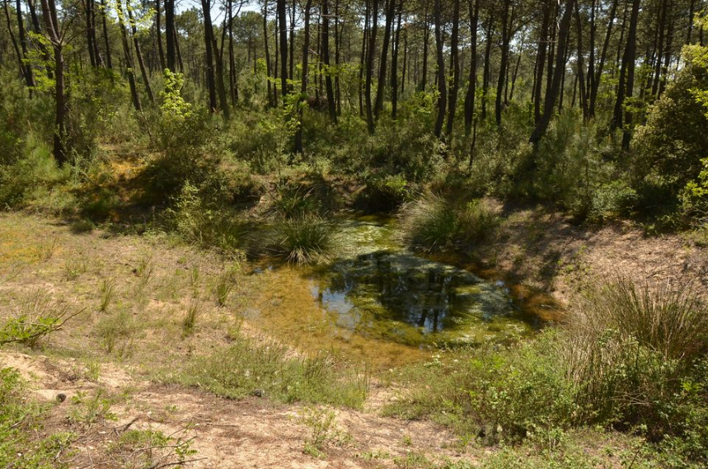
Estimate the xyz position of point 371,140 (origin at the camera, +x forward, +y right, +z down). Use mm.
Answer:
(18055, 739, -3983)

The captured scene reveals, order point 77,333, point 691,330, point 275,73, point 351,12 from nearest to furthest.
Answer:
point 691,330 → point 77,333 → point 351,12 → point 275,73

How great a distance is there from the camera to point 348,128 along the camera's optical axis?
65.7 feet

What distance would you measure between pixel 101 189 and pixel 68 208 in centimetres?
114

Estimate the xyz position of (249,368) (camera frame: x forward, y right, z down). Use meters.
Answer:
(5.34, -1.32, 1.69)

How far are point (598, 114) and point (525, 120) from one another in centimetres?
342

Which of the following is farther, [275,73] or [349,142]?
[275,73]

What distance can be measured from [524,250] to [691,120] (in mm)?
4647

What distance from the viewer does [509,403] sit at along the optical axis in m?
4.36

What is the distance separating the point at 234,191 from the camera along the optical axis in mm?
13786

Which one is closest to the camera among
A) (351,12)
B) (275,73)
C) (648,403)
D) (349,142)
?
(648,403)

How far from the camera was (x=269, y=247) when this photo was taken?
431 inches

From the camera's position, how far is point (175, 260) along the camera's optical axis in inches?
368

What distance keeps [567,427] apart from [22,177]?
12753 millimetres

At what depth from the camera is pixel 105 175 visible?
39.0 feet

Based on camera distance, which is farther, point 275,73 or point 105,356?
point 275,73

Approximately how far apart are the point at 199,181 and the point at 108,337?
7874 mm

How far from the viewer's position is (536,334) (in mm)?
7606

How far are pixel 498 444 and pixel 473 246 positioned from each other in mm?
8217

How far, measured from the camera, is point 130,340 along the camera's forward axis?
6010 millimetres

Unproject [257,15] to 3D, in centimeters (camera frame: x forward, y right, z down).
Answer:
(3440, -775, -1763)

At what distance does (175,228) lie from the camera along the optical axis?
10.9 meters
